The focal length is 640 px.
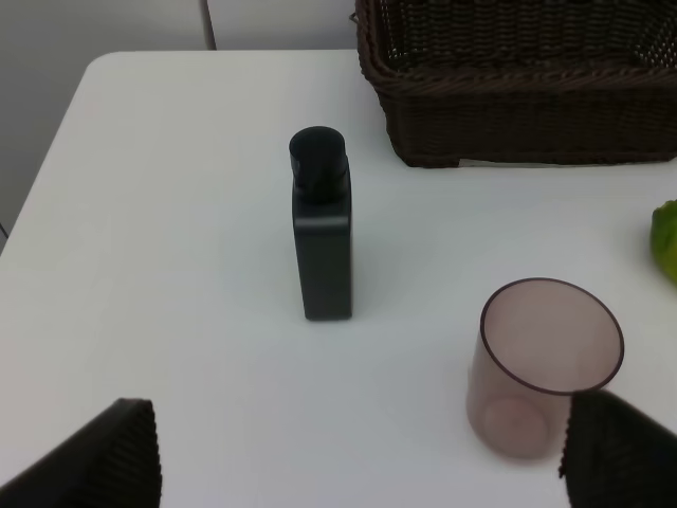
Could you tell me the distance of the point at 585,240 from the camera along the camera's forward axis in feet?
1.569

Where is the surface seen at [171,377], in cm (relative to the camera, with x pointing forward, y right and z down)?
(41.2, -11.0, 7.6)

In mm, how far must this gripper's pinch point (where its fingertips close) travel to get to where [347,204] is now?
242

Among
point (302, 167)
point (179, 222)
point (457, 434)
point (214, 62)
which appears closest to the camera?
point (302, 167)

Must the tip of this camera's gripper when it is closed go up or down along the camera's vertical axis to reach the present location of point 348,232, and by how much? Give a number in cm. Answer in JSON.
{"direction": "up", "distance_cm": 4.4}

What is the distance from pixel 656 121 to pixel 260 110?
0.326 meters

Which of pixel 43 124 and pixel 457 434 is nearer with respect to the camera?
pixel 457 434

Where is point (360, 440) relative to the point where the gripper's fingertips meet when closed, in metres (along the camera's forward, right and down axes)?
(0.259, 0.006, 0.078)

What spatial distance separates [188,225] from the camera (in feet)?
1.631

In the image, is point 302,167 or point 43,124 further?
point 43,124

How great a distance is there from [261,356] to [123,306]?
0.354 ft

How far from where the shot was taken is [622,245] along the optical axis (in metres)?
0.474

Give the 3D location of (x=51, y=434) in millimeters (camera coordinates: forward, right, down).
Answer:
(388, -175, 106)

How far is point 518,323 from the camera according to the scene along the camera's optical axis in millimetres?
347

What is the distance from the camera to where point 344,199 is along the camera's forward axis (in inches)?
14.12

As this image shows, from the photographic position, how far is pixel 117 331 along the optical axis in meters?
0.435

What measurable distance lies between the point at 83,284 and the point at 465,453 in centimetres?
28.8

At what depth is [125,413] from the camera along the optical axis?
0.111m

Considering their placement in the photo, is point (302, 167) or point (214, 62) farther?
point (214, 62)

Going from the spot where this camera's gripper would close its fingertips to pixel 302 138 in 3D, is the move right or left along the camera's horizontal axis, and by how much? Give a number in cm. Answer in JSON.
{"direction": "left", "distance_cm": 2.6}

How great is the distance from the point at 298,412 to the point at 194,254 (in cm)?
15.3

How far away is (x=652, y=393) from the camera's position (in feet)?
1.305

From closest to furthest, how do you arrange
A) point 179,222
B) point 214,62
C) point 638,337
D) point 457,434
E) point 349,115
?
point 457,434 < point 638,337 < point 179,222 < point 349,115 < point 214,62

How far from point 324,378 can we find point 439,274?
0.382 ft

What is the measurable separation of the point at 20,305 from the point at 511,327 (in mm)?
332

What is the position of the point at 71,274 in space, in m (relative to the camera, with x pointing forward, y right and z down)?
(0.468, -0.197, 0.012)

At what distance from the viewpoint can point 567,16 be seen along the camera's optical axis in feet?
1.927
